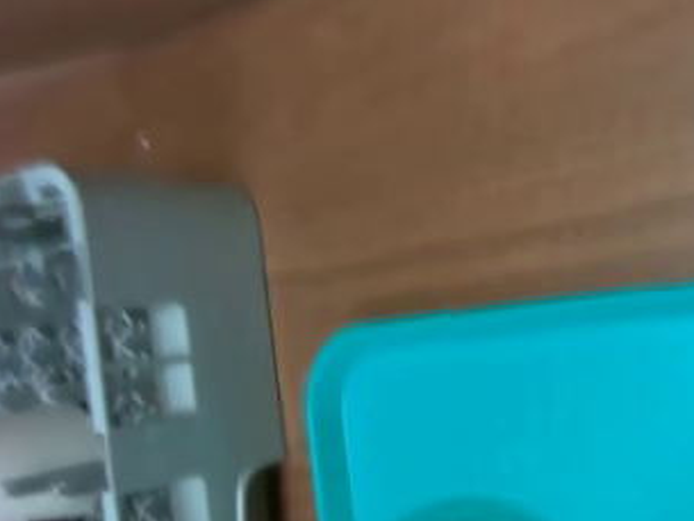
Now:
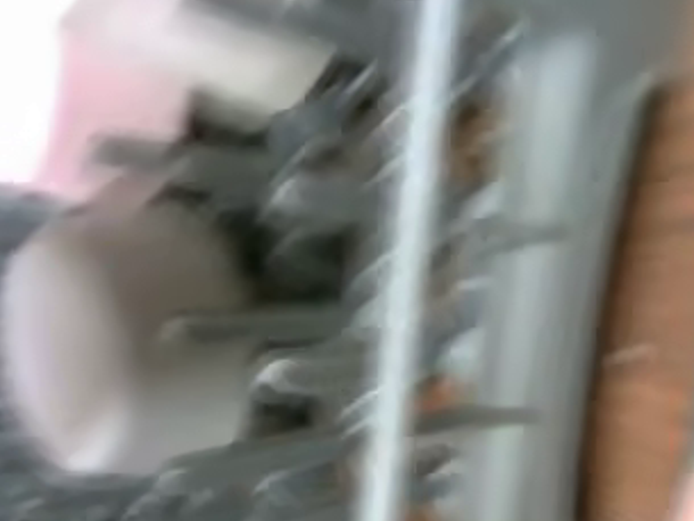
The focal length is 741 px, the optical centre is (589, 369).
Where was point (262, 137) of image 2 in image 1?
out of view
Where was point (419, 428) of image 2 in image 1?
out of view
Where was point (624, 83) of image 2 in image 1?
[233, 478]
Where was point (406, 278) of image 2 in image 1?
out of view
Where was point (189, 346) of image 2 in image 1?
out of view
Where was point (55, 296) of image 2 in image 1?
out of view
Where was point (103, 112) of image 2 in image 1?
out of view
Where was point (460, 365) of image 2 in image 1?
out of view
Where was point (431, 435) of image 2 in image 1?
out of view
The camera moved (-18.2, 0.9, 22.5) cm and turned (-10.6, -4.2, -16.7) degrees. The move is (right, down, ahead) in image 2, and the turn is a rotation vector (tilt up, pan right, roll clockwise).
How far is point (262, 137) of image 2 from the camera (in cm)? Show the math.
Match in image 1: out of view, so can't triangulate
Depth ≈ 30.6 cm
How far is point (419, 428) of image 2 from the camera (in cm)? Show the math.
Match in image 1: out of view, so can't triangulate
Depth ≈ 18.7 cm
